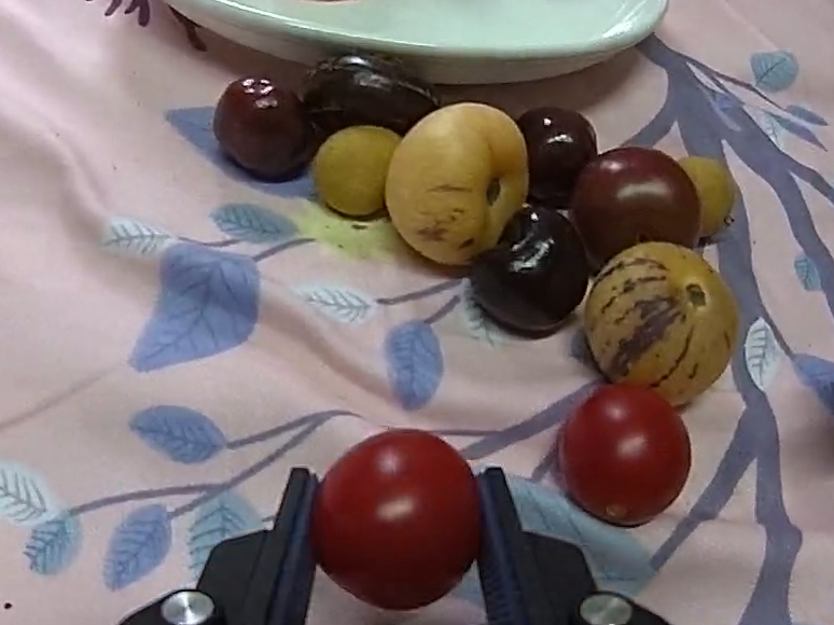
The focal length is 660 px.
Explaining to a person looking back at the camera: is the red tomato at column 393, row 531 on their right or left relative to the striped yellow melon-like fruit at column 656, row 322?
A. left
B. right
B
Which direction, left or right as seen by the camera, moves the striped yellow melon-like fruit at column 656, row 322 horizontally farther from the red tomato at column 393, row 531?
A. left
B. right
B
